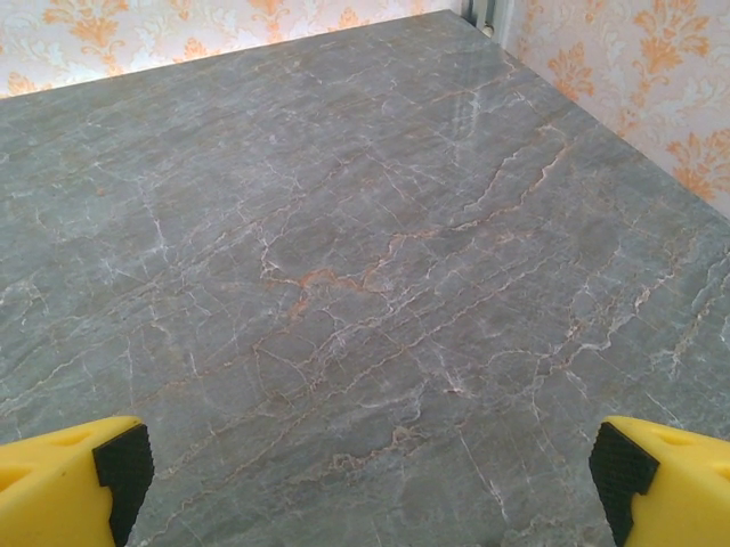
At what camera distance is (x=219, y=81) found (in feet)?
1.110

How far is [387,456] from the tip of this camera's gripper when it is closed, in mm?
69

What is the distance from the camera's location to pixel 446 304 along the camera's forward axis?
195 millimetres

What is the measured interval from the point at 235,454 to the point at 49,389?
85mm

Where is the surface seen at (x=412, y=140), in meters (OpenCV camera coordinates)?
(0.027, -0.080, 0.277)

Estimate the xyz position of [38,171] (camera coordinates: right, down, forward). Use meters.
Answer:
(-0.205, -0.061, 0.273)

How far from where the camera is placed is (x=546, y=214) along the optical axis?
0.229 metres

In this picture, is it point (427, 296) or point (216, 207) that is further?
point (216, 207)

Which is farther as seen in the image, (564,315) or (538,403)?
(564,315)

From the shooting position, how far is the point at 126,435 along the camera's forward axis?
0.277 ft

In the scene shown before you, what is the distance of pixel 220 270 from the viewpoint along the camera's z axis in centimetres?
21.4

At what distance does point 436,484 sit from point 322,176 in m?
0.174

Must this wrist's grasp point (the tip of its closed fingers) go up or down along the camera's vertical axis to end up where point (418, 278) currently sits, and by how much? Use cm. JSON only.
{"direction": "up", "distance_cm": 3.1}

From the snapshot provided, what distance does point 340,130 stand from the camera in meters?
0.287

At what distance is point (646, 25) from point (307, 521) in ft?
1.173

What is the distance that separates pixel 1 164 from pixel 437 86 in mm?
291

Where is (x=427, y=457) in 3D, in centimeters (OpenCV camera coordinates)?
(2.0, 6.5, 15.4)

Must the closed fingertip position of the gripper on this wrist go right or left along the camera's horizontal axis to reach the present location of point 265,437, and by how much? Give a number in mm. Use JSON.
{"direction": "left", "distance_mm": 38}

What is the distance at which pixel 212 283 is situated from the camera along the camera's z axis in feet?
0.686

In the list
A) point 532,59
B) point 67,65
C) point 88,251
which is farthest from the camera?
point 532,59

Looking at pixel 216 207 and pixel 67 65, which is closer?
pixel 216 207

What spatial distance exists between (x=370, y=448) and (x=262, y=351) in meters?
0.060

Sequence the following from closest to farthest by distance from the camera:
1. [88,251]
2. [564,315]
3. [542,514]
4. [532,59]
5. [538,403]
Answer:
[542,514] < [538,403] < [564,315] < [88,251] < [532,59]

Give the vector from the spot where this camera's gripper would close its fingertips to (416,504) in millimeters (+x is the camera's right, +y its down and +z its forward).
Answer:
(15, 41, 51)

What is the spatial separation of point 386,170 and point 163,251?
0.128m

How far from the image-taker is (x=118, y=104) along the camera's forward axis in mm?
323

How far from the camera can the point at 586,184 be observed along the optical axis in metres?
0.243
